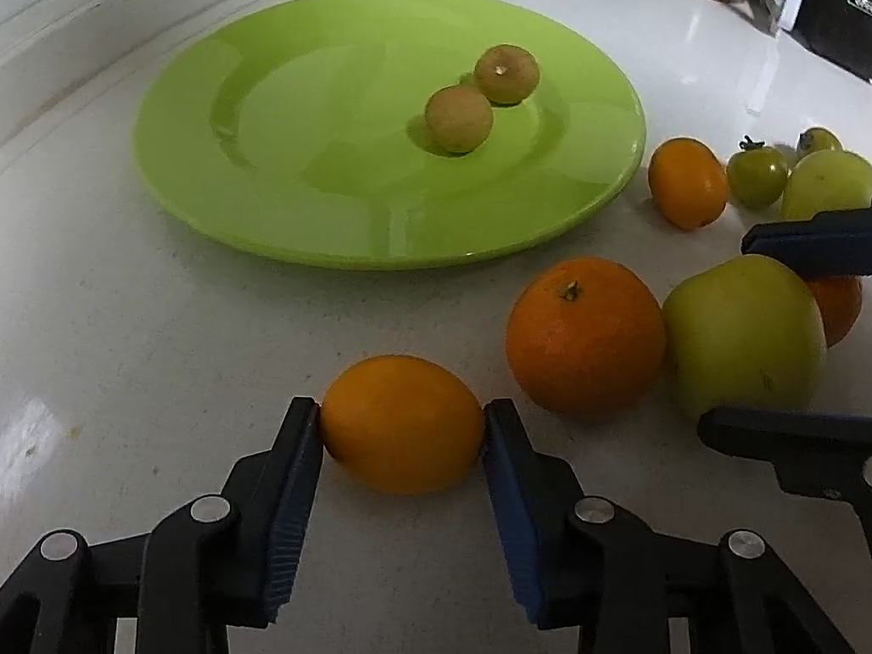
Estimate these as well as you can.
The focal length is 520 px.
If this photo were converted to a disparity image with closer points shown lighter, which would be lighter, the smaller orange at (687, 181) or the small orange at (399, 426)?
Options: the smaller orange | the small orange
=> the small orange
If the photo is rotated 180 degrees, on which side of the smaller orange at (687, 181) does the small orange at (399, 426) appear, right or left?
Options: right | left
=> right
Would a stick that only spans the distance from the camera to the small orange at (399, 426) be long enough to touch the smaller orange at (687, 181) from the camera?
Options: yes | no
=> no
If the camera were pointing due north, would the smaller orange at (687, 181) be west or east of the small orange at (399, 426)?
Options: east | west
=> east
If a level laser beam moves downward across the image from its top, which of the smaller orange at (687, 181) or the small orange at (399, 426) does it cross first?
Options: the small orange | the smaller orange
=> the smaller orange
